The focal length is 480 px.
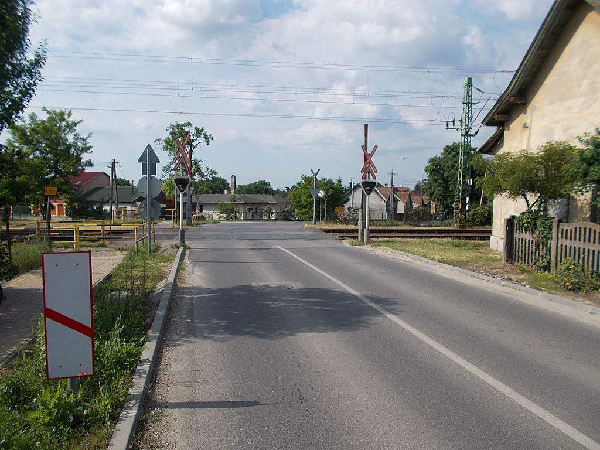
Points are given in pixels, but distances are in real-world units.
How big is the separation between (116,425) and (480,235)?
27111mm

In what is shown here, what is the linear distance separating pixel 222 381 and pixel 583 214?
41.5ft

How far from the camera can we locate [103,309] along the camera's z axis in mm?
7477

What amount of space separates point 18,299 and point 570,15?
16.5 m

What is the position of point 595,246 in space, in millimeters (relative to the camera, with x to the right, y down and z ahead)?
(6284, 456, 10297)

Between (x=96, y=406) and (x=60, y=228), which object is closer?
(x=96, y=406)

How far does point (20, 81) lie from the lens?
7652 mm

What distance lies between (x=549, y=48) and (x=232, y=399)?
50.7ft

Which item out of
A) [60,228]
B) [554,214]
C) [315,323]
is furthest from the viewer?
[60,228]

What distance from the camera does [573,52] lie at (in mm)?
14570

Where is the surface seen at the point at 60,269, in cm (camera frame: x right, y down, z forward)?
(-202, 37, 409)

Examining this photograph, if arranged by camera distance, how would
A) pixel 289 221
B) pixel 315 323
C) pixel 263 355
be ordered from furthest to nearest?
pixel 289 221, pixel 315 323, pixel 263 355

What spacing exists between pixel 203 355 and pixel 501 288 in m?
7.66

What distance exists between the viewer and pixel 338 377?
5375 mm

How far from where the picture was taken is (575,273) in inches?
414

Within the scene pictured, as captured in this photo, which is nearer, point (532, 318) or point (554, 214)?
point (532, 318)

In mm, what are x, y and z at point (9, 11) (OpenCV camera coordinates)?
(-4026, -2962, 6703)

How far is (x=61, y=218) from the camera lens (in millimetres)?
59656

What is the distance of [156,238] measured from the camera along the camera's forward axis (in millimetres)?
26984

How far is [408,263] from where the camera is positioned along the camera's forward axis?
15773 millimetres

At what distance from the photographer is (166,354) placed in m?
6.23

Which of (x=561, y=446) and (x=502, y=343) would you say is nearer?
(x=561, y=446)

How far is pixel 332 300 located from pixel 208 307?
239 cm
